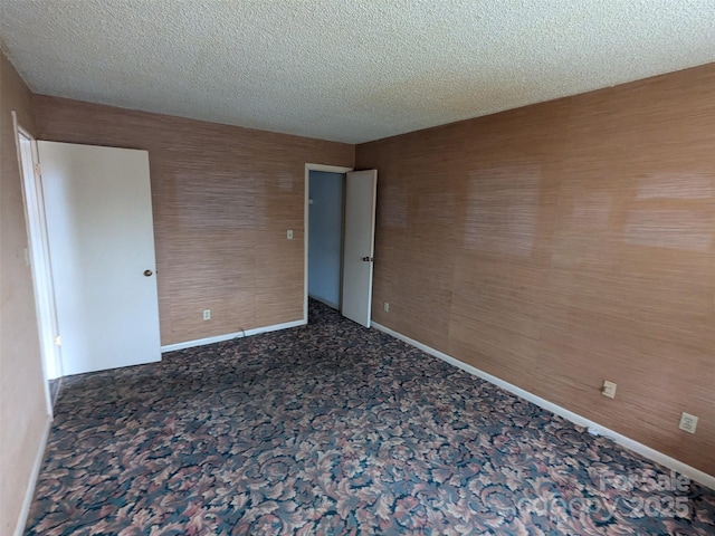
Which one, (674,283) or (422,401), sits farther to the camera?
(422,401)

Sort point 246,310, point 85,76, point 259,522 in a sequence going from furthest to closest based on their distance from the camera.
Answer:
point 246,310 → point 85,76 → point 259,522

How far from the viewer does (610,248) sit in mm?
2387

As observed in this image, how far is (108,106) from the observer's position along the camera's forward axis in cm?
313

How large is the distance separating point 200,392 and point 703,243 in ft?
12.1

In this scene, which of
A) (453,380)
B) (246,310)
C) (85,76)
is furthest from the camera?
(246,310)

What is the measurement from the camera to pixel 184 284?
3748 mm

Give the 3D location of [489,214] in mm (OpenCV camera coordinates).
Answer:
(1213, -486, 3152)

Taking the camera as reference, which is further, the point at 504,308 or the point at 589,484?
the point at 504,308

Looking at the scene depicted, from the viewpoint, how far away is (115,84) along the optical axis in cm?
259

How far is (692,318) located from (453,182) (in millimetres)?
2110

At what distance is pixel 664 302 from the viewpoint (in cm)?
217

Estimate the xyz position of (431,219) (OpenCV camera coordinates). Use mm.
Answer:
(808, -528, 3742)

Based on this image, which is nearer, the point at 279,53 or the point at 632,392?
the point at 279,53

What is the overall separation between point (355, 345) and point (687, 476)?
2849mm

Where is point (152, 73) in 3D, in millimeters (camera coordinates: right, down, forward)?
(-1401, -1332, 2352)

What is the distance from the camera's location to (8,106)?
79.5 inches

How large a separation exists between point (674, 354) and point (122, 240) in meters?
4.36

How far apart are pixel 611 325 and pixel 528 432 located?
97 centimetres

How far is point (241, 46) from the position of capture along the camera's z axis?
6.29 ft

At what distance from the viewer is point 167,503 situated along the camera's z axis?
6.03 ft

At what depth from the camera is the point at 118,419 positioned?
254 cm

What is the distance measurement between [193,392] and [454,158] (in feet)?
10.7
